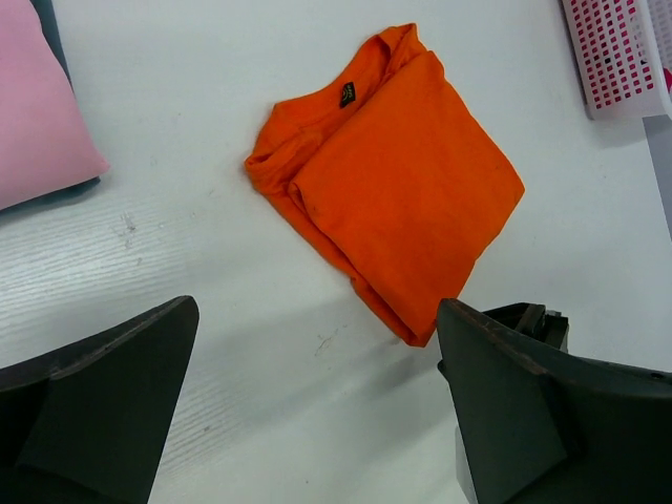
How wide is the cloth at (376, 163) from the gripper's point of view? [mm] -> About 220 mm
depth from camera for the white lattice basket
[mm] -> About 506 mm
